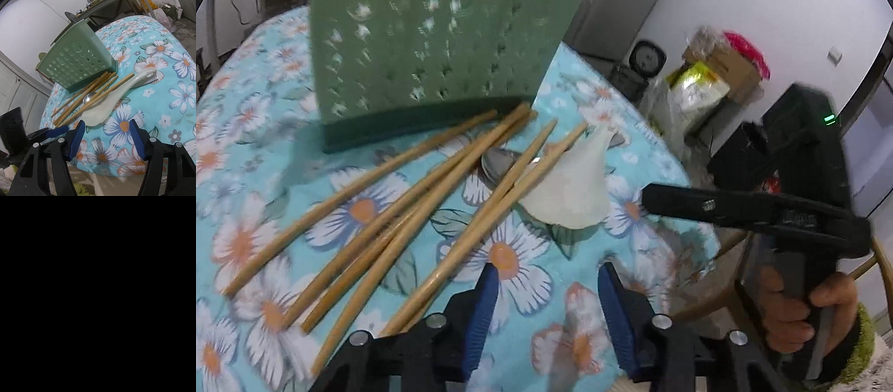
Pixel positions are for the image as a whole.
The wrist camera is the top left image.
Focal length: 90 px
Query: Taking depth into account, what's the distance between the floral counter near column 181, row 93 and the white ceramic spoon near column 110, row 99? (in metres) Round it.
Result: Approx. 0.12 m
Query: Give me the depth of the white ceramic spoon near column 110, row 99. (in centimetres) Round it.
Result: Approx. 17 cm
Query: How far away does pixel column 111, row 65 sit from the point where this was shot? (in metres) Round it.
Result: Approx. 0.20 m
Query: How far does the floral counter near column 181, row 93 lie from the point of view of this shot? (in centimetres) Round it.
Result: Approx. 9 cm
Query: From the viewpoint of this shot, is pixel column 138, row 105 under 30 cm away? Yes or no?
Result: Yes
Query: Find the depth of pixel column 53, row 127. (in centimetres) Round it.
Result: Approx. 27 cm
